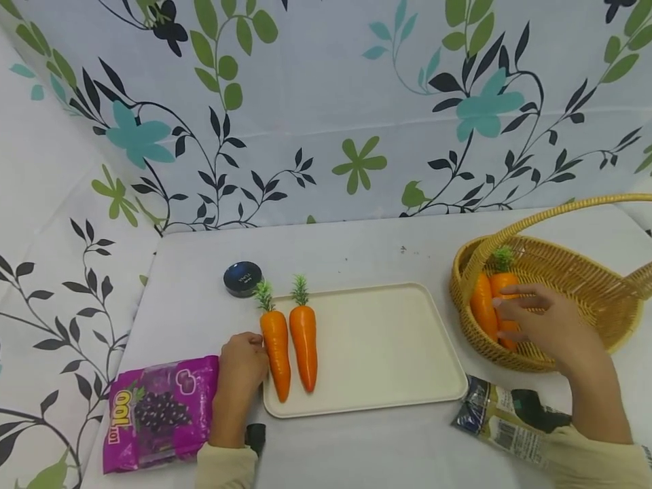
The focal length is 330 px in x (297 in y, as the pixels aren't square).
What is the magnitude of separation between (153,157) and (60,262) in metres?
0.24

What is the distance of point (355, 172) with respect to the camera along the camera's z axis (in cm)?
62.5

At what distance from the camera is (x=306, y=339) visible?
0.53 m

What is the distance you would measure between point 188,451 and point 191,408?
0.169 feet

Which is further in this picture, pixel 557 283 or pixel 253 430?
pixel 557 283

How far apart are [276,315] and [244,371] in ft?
0.46

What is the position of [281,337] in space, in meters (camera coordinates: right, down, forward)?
(-0.072, 0.167, 0.526)

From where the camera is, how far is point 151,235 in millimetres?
677

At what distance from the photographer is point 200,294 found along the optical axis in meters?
0.61

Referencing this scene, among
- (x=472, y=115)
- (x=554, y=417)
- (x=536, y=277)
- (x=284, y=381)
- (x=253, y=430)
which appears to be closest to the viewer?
(x=554, y=417)

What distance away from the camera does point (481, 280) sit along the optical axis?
1.900ft

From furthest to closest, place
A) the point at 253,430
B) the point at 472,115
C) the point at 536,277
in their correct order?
the point at 536,277
the point at 472,115
the point at 253,430

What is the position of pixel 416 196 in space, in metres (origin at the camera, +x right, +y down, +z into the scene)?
(0.187, -0.111, 0.704)

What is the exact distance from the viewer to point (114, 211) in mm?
541

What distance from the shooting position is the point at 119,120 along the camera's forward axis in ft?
1.59

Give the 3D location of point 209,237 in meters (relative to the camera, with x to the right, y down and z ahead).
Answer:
(-0.263, -0.018, 0.718)

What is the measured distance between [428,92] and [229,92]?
303 mm

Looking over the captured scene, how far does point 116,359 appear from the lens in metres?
0.53

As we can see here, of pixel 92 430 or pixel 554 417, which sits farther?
pixel 92 430

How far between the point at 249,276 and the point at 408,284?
0.968 feet

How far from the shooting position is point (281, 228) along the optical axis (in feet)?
2.39

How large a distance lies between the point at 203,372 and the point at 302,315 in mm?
178

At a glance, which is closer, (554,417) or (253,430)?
(554,417)
